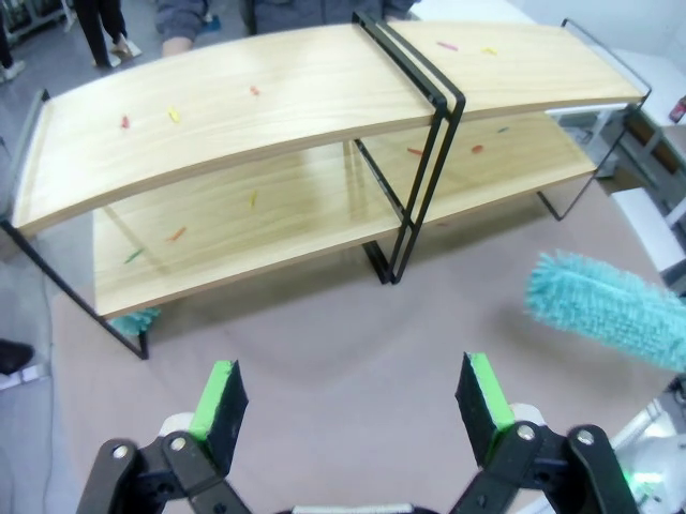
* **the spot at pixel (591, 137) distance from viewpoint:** 155.6 cm
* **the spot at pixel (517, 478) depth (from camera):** 7.4 cm
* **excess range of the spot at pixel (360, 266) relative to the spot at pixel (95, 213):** 16.3 cm
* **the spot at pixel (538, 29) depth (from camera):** 48.6 cm
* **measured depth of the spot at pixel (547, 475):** 8.4 cm
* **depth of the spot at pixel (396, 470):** 48.7 cm
